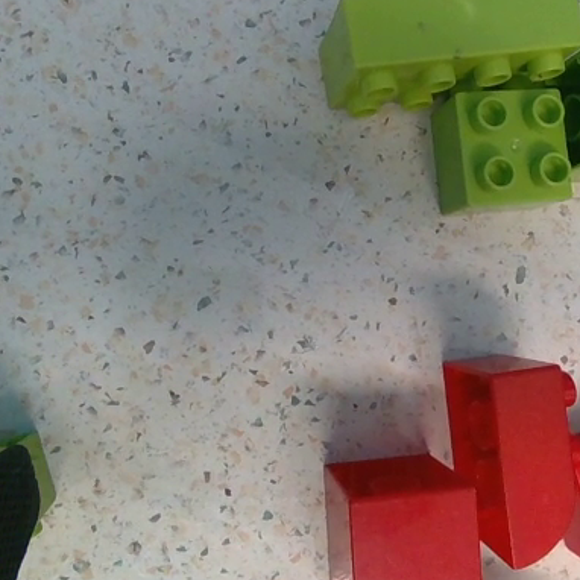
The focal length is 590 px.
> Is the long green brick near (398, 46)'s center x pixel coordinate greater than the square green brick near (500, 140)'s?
no
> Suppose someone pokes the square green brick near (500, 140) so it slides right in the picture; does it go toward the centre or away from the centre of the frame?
away from the centre
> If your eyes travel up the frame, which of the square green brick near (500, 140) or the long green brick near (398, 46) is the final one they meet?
the long green brick
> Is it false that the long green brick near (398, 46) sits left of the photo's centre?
yes
